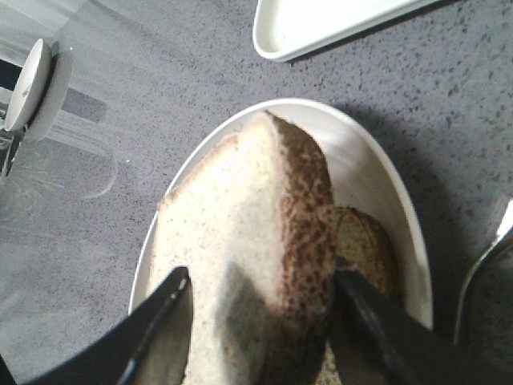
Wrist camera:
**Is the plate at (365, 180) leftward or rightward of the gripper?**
Right, I think.

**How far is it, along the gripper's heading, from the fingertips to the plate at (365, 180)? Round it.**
Approximately 6 centimetres.

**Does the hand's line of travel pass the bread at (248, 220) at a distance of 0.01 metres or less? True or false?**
False

